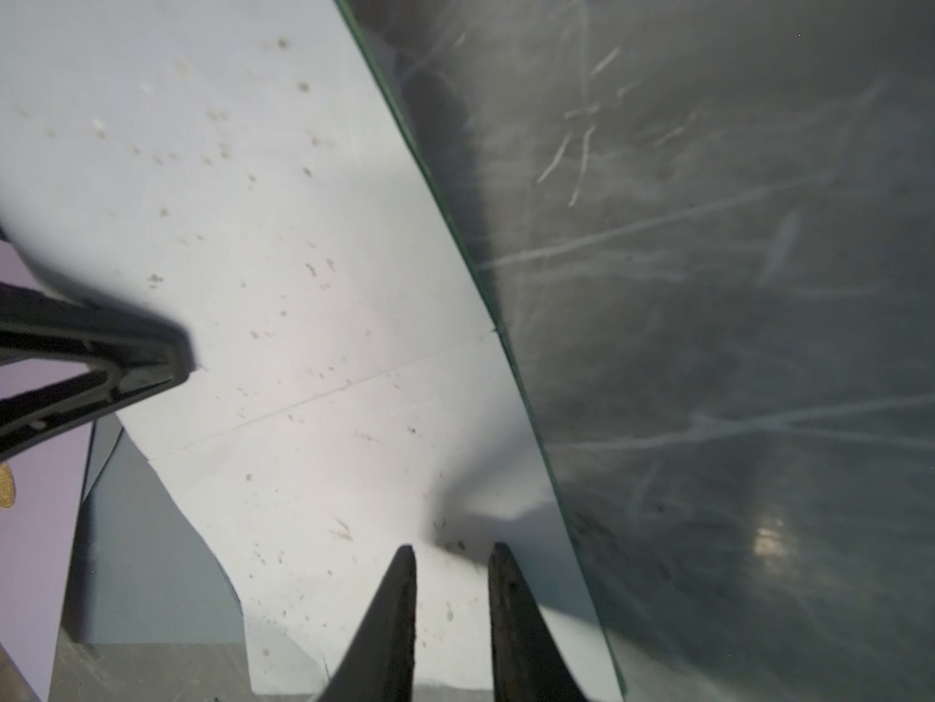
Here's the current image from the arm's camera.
With sorted(objs, key=lambda o: -o.x), would the gold seal located at (3, 491) appear after or before a detection at the image's centre column?
after
If you stood opposite the camera facing the lens, which side is the gold seal located at (3, 491) on, right or left?
right
If a right-to-left scan line sweeps across the photo, does it pass the gripper before or after the purple envelope located at (6, 547)?
before
